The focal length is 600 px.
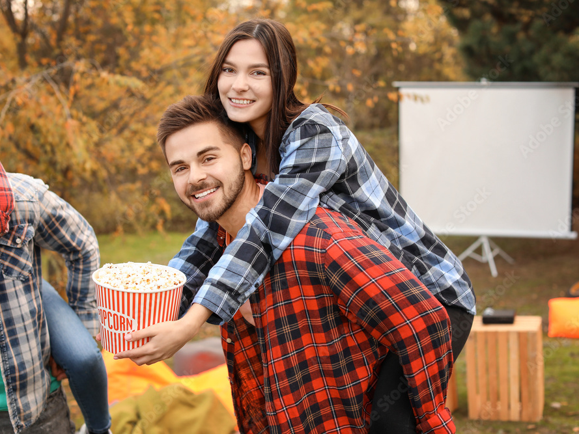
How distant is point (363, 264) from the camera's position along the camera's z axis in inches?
60.7

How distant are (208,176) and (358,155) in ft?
1.50

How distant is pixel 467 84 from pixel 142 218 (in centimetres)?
460

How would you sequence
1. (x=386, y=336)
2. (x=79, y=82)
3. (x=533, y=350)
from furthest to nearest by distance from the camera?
1. (x=79, y=82)
2. (x=533, y=350)
3. (x=386, y=336)

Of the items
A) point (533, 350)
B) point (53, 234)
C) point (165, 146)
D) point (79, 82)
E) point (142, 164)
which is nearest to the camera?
point (165, 146)

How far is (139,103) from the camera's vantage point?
553 cm

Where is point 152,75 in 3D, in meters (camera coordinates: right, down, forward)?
(-1.19, -1.23, 5.23)

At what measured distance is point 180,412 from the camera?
355cm

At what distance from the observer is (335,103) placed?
1187 cm

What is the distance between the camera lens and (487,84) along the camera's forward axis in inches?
310

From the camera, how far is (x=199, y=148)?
1.80 m

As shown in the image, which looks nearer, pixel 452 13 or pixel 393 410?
pixel 393 410

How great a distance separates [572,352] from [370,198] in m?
4.25

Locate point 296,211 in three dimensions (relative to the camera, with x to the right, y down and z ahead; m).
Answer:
(0.02, -0.02, 1.64)

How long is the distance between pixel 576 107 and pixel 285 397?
306 inches

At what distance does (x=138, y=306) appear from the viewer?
1530 millimetres

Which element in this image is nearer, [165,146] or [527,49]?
[165,146]

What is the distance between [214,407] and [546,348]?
319cm

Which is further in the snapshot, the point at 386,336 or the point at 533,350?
the point at 533,350

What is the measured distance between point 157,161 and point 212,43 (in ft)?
6.64

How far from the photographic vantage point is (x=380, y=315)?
1.54 m

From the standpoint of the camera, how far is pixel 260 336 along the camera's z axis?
172cm

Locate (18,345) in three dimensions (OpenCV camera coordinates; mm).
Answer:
(-971, 462, 2167)
